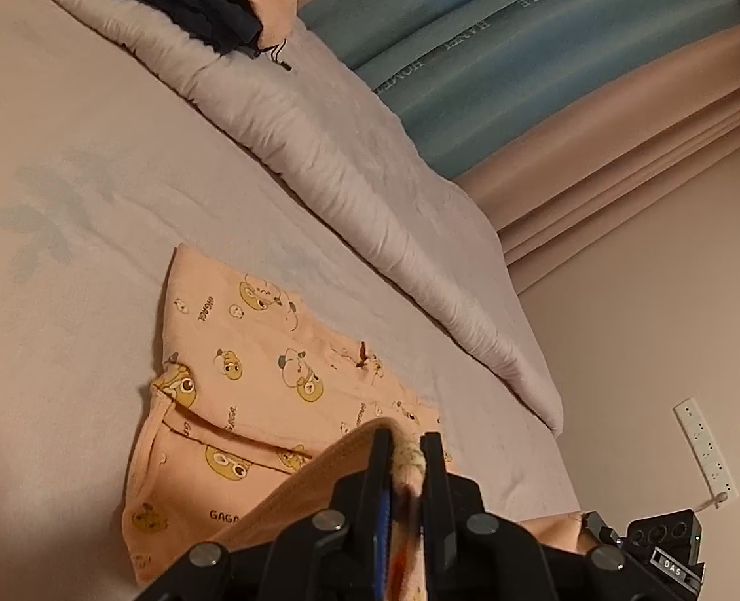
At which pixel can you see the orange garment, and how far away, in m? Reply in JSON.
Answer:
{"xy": [259, 366], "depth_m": 0.264}

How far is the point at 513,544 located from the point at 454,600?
0.053 feet

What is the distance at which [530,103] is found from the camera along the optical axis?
1139 millimetres

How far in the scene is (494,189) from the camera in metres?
1.311

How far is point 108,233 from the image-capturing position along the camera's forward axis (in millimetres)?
231

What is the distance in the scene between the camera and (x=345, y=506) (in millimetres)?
83

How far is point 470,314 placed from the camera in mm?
675

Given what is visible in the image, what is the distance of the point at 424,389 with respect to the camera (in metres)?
0.487

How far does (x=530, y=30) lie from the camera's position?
3.074ft

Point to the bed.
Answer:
[23, 144]

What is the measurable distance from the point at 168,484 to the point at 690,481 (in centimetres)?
132.7

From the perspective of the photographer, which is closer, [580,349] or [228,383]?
[228,383]

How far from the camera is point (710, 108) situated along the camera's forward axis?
41.48 inches

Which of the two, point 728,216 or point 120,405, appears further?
point 728,216

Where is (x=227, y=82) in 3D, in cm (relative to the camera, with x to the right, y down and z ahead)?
(-17.2, -25.7, 40.5)

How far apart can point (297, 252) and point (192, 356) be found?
23.8cm

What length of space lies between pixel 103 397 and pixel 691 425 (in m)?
1.400

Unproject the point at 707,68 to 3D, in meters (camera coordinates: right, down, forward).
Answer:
(1.201, -0.932, 0.915)

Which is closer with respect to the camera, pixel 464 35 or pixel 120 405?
pixel 120 405
